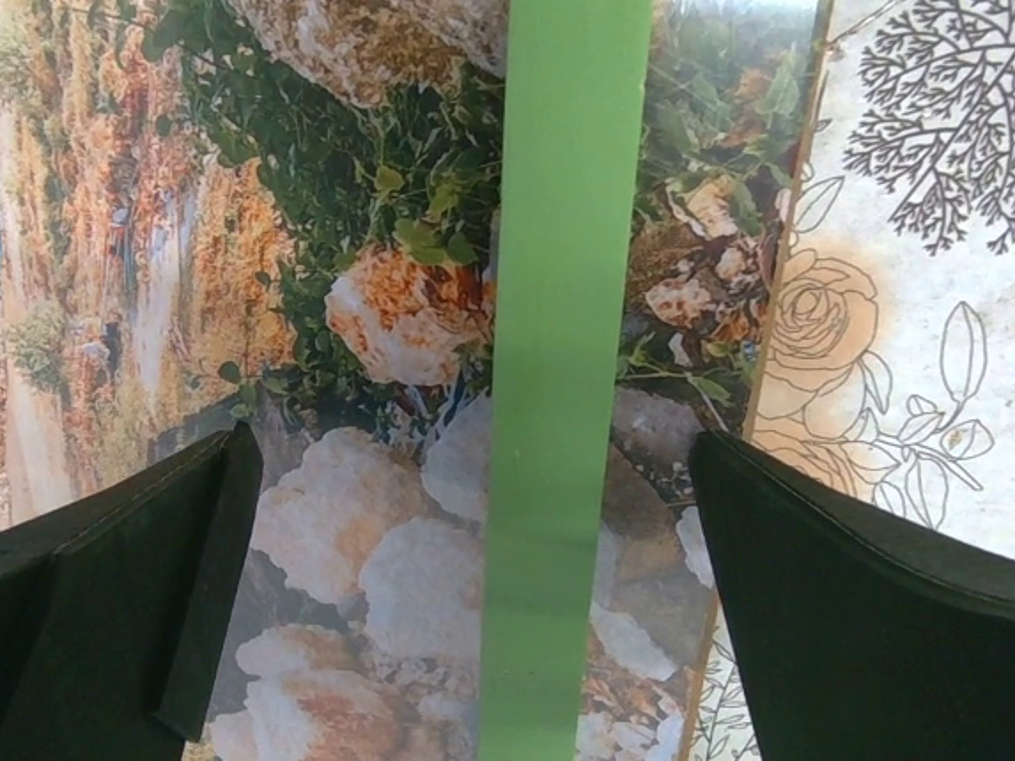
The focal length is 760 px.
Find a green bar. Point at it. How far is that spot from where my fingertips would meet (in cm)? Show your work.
Where the fingertips would meet: pixel (475, 440), depth ≈ 14.9 cm
Green bar: pixel (565, 230), depth ≈ 12.3 cm
Ahead = object depth - fingertip depth = 12.3 - 14.9 = -2.6 cm
Right of the fingertips ≈ 1.5 cm
Down from the fingertips ≈ -3.7 cm
Straight-line distance = √(ahead² + right² + down²) = √((-2.6)² + 1.5² + (-3.7)²) = 4.8 cm
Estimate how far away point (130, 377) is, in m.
0.173
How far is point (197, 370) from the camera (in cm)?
16.9
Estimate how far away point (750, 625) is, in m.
0.117
